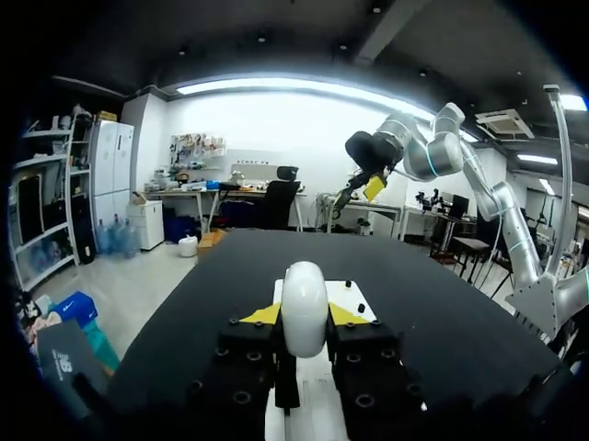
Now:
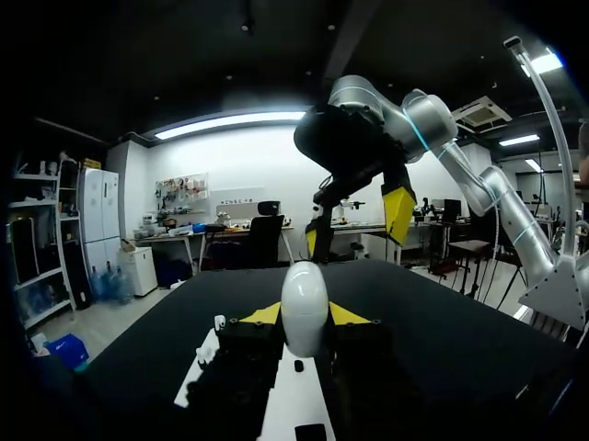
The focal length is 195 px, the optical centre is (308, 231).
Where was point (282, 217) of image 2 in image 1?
[298, 183]
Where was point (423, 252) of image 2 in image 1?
[425, 240]
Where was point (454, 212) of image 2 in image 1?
[460, 209]
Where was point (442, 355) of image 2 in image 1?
[450, 315]
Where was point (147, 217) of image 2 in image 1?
[159, 170]
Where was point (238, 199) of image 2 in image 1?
[255, 160]
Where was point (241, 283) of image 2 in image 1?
[282, 242]
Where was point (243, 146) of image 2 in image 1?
[266, 109]
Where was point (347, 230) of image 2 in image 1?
[358, 205]
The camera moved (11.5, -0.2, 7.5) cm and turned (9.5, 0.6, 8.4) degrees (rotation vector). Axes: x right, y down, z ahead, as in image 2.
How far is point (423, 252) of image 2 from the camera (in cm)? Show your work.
Same point in image 1: (425, 240)
Lens distortion: too large to triangulate
Estimated depth ≈ 338.5 cm
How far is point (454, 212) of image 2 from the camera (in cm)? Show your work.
Same point in image 1: (460, 209)
Lens distortion: too large to triangulate
Estimated depth ≈ 217.8 cm
